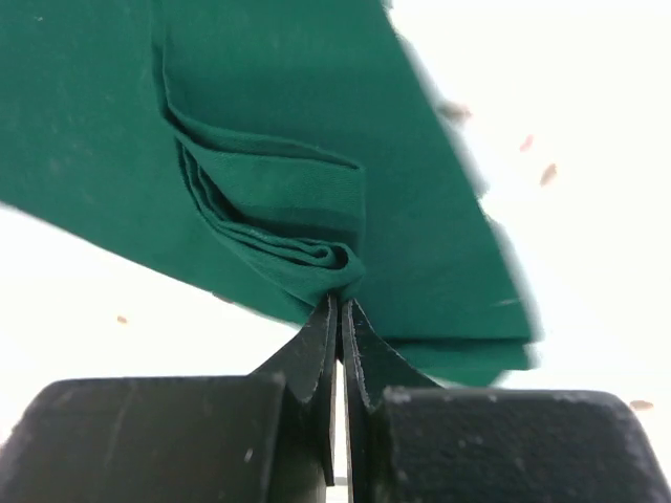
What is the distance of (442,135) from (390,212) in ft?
0.161

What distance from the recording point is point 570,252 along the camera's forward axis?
24.8 cm

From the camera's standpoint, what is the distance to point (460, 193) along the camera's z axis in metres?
0.231

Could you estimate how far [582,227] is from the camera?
0.241 m

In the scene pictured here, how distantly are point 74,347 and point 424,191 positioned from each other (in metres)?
0.297

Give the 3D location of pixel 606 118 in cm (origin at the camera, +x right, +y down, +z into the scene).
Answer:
(14.0, -7.4, 21.7)

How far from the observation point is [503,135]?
226 mm

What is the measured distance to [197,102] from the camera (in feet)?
0.714

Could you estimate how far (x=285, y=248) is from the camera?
16.5cm

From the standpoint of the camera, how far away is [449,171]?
22.6 centimetres

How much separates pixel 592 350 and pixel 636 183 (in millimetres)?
113

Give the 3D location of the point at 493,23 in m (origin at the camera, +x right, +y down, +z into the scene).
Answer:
(0.075, -0.118, 0.205)

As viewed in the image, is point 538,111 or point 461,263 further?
point 461,263

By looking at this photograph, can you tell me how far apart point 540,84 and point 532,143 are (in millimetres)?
30

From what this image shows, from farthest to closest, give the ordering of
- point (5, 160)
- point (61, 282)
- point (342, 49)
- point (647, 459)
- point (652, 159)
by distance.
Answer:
point (61, 282), point (5, 160), point (652, 159), point (342, 49), point (647, 459)

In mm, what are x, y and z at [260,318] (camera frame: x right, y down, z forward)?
(-59, 43, 293)

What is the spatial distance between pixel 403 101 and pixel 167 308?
0.710 feet

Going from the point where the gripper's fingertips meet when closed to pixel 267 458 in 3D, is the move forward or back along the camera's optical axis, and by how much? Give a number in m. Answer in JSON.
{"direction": "back", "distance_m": 0.115}

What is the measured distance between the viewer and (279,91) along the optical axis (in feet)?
0.687

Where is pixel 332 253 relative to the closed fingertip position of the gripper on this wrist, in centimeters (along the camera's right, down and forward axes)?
(-0.3, -2.0, 1.8)

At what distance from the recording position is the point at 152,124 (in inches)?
9.14

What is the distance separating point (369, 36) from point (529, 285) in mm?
174

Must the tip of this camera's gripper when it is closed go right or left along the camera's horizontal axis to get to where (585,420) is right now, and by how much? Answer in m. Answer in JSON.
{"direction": "right", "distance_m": 0.020}

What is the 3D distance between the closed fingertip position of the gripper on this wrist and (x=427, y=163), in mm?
111

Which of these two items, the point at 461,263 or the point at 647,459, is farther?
the point at 461,263

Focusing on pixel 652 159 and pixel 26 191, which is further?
pixel 26 191

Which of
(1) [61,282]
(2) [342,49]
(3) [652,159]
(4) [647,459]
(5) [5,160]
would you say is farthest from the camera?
(1) [61,282]
